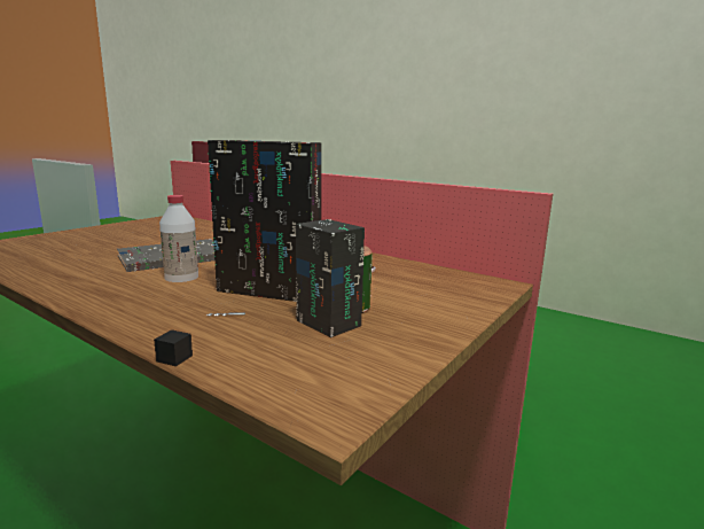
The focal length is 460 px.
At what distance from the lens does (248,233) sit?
0.838 meters

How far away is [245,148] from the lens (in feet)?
2.610

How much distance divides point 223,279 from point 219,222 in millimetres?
112

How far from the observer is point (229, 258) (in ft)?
2.832

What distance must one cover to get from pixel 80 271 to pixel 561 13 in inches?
101.28

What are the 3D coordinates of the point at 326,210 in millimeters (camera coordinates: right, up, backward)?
(-72, 150, -1269)

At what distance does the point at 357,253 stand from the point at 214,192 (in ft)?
1.022

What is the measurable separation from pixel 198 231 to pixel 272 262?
66.4cm

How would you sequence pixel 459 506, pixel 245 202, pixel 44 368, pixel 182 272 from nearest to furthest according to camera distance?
pixel 245 202 → pixel 182 272 → pixel 459 506 → pixel 44 368

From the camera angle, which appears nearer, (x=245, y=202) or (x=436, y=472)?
(x=245, y=202)

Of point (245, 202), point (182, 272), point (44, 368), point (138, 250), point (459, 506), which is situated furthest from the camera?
point (44, 368)

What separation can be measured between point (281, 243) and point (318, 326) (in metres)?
0.185

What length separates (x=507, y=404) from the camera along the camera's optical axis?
1079 mm

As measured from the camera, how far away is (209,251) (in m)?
1.109

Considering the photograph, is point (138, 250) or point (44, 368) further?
point (44, 368)

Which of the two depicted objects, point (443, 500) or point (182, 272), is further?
point (443, 500)

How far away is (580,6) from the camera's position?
2.349 m

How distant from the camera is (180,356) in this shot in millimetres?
614

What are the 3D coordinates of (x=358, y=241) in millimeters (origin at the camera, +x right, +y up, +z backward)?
(10, 35, -700)

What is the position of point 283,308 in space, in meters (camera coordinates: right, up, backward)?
(-0.122, -0.078, -0.818)

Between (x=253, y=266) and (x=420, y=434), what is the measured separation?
0.705 meters

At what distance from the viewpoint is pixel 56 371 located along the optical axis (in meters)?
1.928

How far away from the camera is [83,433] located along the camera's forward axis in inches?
60.85
